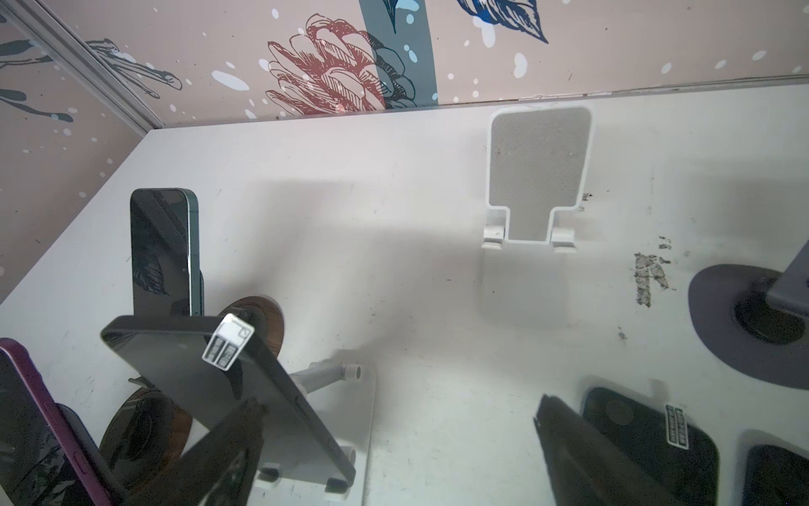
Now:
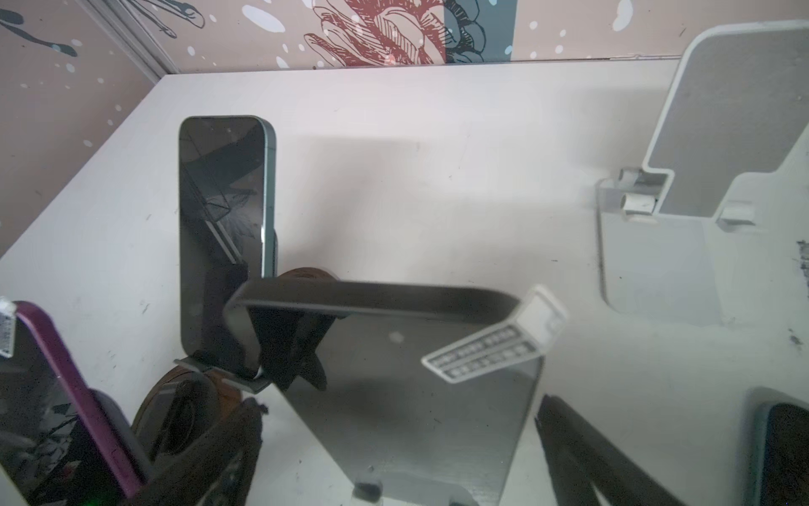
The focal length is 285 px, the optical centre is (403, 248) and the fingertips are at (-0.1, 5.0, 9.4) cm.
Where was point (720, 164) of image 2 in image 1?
[536, 201]
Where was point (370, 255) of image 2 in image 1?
[306, 282]
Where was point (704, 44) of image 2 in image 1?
[497, 119]
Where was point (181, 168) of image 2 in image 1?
[132, 226]
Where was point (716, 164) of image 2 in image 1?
[533, 201]
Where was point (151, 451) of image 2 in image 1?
[111, 457]
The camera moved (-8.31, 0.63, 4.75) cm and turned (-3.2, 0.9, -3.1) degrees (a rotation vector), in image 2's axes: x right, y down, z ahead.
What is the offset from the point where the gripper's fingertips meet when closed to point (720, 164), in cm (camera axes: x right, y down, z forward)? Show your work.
Same point in image 1: (536, 201)
Lens distortion: small
With the camera's turn undone = (536, 201) rotated by (3.2, -0.9, 3.1) degrees = (535, 192)
Disparity in x = 535 − 720 = -185 px
Pixels from centre = 535 − 403 = 132 px
Depth = (focal length × move right − pixels from centre × move ahead) ÷ disparity = (285 × (-8.31) − 132 × 4.75) ÷ (-185) = (-2368.35 − 627) ÷ (-185) = -2995.35 ÷ (-185) = 16.2 cm
Right of the camera ≈ 18.2 cm
Down from the camera ≈ -4.5 cm
From the fingertips = (right, down, depth) − fingertips = (18.2, -4.5, 16.2) − (-0.1, 5.0, 9.4) = (18.3, -9.5, 6.8) cm
Between the fingers? no
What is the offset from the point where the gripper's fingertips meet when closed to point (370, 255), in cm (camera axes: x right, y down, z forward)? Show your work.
Same point in image 1: (306, 282)
Lens distortion: small
With the camera's turn undone = (306, 282) rotated by (3.2, -0.9, 3.1) degrees = (300, 261)
Disparity in x = 300 − 370 = -70 px
Pixels from centre = 300 − 403 = -103 px
Depth = (focal length × move right − pixels from centre × move ahead) ÷ disparity = (285 × (-8.31) − (-103) × 4.75) ÷ (-70) = (-2368.35 − (-489.25)) ÷ (-70) = -1879.1 ÷ (-70) = 26.8 cm
Right of the camera = (x − centre x) × depth ÷ focal length = (370 − 403) × 26.8 ÷ 285 = -3.1 cm
Down from the camera = (y − centre y) × depth ÷ focal length = (255 − 248) × 26.8 ÷ 285 = 0.7 cm
From the fingertips = (right, down, depth) − fingertips = (-3.1, 0.7, 26.8) − (-0.1, 5.0, 9.4) = (-3.0, -4.3, 17.4) cm
Between the fingers? no
